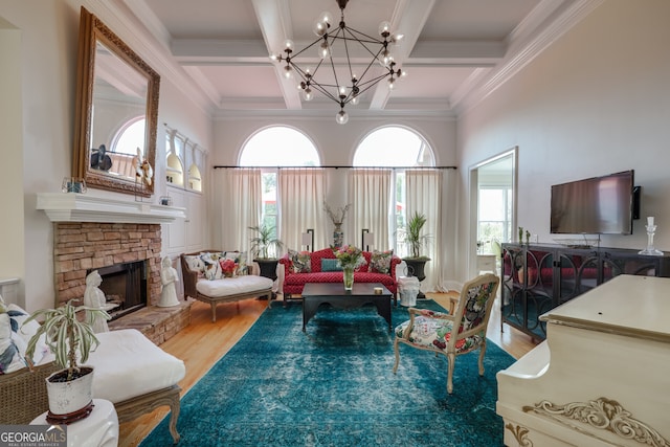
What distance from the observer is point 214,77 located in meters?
4.89

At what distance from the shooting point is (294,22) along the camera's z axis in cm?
350

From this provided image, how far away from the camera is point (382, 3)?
3.22 metres

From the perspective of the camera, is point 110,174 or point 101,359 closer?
point 101,359

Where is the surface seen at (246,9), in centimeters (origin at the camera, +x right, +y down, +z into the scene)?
(-97, -235, 328)

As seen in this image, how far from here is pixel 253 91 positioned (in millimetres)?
5387

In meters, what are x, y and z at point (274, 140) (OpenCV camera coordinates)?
(-1.25, -1.71, 6.18)

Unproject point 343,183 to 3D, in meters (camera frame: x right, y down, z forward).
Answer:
(0.18, -0.80, 5.99)

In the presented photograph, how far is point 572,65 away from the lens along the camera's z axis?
10.1ft

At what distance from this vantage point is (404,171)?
5.98 meters

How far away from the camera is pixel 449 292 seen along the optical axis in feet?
19.0

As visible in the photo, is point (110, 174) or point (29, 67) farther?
point (110, 174)

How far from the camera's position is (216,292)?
13.6 ft

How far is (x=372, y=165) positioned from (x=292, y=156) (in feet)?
5.36

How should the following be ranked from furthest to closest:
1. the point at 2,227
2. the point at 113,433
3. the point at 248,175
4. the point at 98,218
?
the point at 248,175, the point at 98,218, the point at 2,227, the point at 113,433

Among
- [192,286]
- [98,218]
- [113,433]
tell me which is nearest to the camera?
[113,433]

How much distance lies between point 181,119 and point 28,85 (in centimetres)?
259

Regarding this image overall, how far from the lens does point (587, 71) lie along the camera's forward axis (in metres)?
2.90

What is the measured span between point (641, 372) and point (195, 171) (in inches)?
229

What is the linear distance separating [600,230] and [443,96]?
157 inches

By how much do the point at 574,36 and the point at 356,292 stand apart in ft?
11.9

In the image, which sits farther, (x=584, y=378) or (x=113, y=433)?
(x=113, y=433)

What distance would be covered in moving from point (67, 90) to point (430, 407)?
3.87 meters
